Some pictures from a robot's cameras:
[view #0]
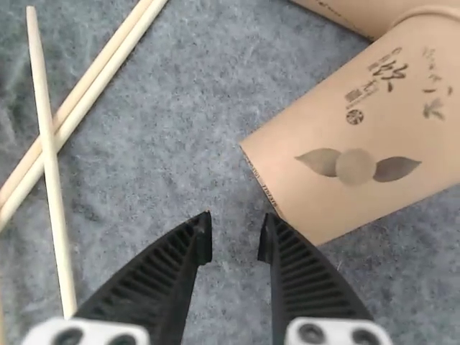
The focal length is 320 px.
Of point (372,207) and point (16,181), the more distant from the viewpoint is point (16,181).
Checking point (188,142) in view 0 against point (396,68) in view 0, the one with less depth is point (396,68) in view 0.
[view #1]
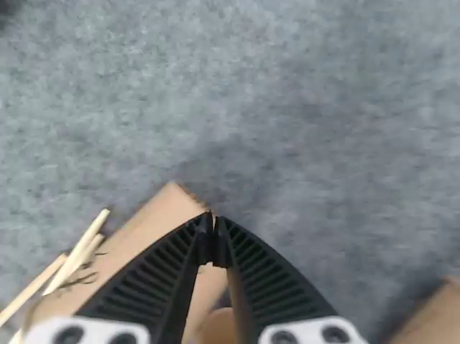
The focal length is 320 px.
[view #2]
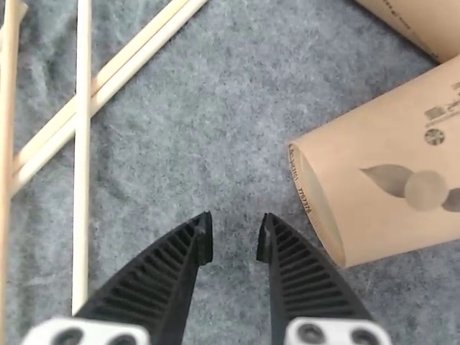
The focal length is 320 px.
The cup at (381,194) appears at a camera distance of 10.5 centimetres.
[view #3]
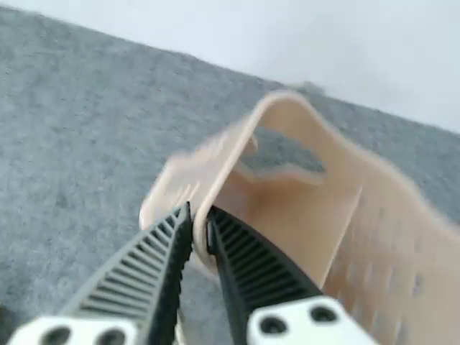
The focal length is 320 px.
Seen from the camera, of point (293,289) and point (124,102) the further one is point (124,102).
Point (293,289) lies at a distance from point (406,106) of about 37.5 centimetres.
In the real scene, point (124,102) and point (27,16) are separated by 16.9 centimetres, point to point.
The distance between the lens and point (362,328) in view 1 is 19.3 centimetres.
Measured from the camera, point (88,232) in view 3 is 29.9 centimetres away.
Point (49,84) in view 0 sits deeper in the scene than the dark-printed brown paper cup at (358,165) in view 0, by 5.5 centimetres.
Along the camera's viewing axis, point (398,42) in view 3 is 32.5 centimetres out.
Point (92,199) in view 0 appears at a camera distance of 16.0 centimetres.
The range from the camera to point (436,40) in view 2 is 14.1 centimetres.
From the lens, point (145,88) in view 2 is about 15.4 centimetres away.
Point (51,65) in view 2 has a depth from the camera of 14.9 centimetres.
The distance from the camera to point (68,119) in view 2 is 14.4 centimetres.
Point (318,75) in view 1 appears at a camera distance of 18.4 centimetres.
